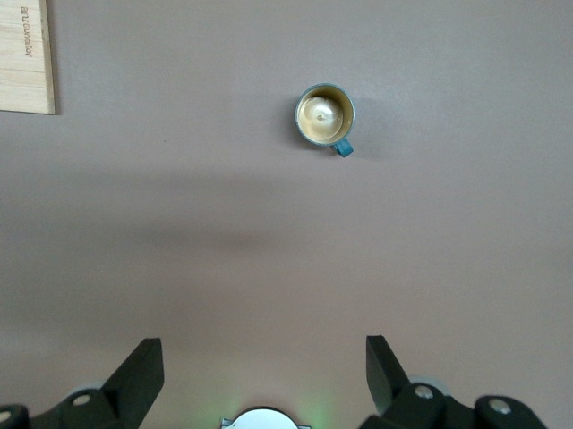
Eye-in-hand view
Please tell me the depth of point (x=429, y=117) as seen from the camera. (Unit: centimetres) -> 55.5 centimetres
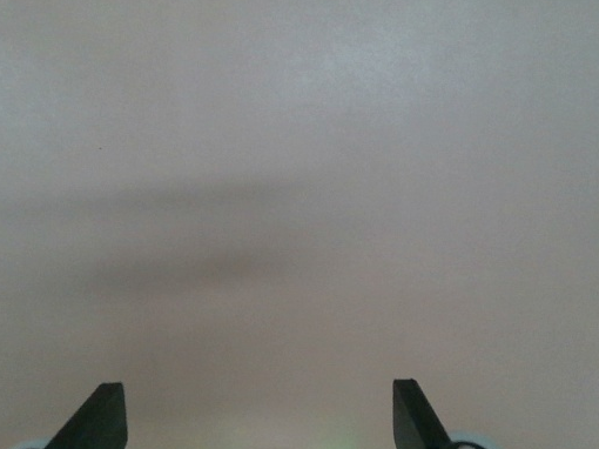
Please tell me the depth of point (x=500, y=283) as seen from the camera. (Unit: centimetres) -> 65.8 centimetres
